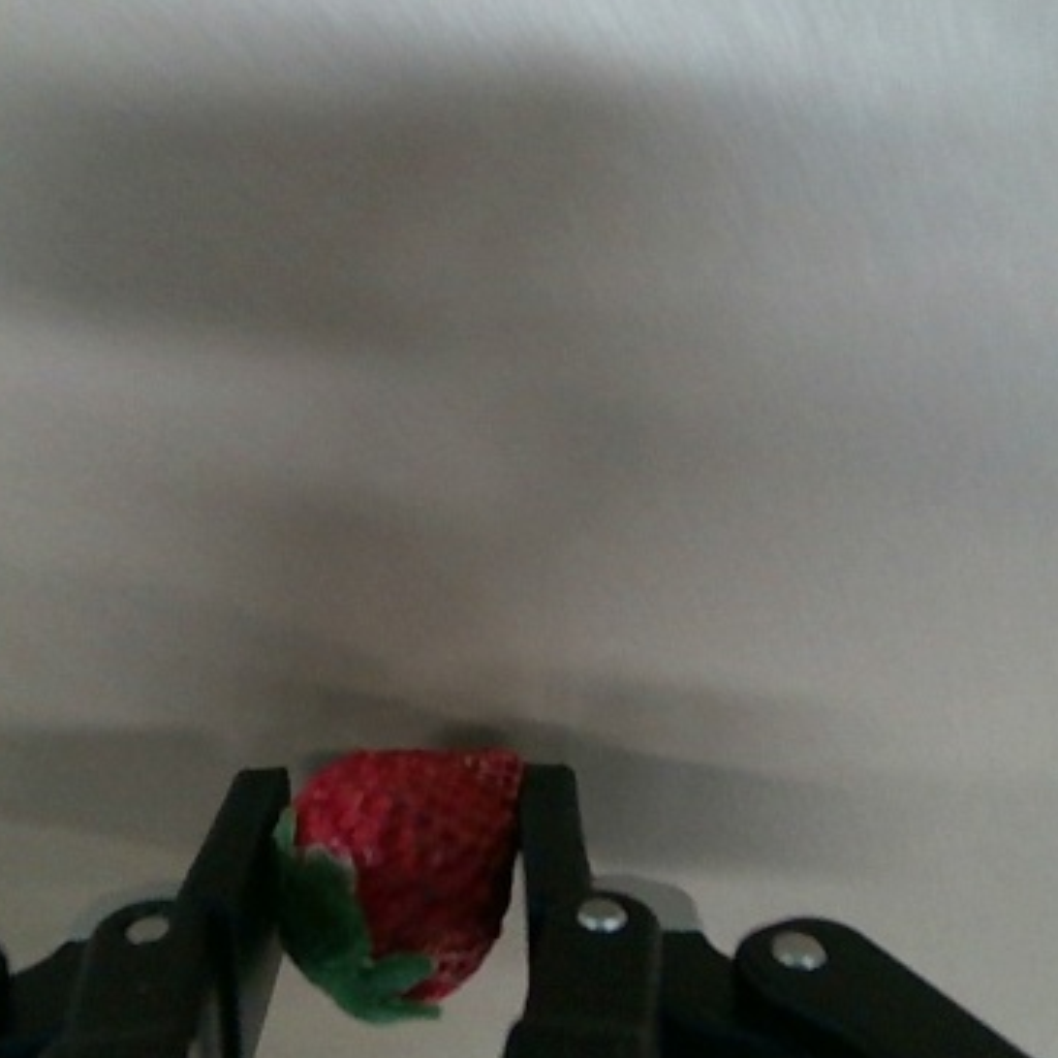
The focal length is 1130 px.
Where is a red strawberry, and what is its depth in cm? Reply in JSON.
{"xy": [396, 844], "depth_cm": 13.5}
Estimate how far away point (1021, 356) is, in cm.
14.3
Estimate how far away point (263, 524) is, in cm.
15.2
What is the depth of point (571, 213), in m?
0.139
